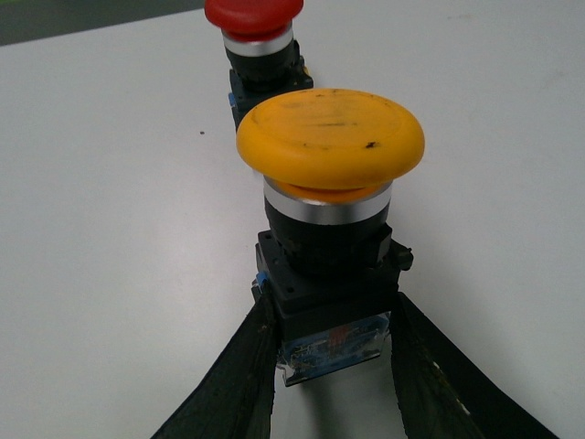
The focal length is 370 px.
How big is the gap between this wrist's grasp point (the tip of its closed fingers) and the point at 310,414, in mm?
47

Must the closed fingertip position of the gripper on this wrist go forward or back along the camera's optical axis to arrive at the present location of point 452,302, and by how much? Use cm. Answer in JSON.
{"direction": "forward", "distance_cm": 4.2}

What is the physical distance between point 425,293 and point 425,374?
0.255 feet

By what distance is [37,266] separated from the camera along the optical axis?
15.9 cm

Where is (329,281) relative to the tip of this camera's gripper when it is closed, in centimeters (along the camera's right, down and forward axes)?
(0.0, -0.9, -1.6)

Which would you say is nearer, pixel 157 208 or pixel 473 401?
pixel 473 401

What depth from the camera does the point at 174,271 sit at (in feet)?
0.507

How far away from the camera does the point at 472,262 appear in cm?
15.1

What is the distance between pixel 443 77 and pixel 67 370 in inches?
9.50

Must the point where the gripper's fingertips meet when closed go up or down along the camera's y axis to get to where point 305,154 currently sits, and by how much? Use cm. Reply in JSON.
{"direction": "up", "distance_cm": 3.5}

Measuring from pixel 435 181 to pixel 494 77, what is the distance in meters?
0.095

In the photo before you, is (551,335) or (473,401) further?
(551,335)

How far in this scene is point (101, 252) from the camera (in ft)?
0.530

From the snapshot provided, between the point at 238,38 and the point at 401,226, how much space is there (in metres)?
0.101

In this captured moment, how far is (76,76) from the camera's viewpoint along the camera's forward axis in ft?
0.772

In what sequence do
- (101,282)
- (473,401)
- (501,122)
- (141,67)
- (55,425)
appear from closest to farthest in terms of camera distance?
(473,401) < (55,425) < (101,282) < (501,122) < (141,67)

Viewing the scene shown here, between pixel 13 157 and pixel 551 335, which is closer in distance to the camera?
pixel 551 335

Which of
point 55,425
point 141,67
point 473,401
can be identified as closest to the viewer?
point 473,401

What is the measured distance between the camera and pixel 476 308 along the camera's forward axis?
0.140 metres

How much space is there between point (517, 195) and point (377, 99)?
0.123 metres

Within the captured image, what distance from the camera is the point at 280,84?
154 mm

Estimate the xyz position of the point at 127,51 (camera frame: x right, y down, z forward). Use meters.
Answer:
(-0.114, -0.119, 0.248)

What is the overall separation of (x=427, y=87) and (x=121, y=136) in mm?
178

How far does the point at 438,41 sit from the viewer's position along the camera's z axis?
0.784ft

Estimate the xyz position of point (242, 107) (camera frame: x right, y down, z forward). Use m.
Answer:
(-0.022, -0.051, 0.157)

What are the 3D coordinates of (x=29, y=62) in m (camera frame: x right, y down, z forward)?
(-0.180, -0.111, 0.246)

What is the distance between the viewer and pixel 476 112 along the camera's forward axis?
20.1 centimetres
